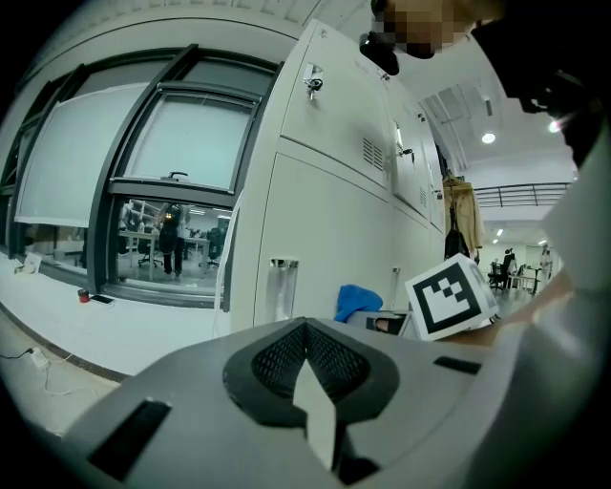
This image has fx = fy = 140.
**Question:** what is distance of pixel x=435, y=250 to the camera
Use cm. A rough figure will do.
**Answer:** 49 centimetres

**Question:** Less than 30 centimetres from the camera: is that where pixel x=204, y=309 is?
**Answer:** no

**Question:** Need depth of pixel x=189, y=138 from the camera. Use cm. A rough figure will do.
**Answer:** 67 centimetres

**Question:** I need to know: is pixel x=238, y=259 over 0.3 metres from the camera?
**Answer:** no

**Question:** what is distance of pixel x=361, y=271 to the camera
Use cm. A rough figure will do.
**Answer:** 26 centimetres

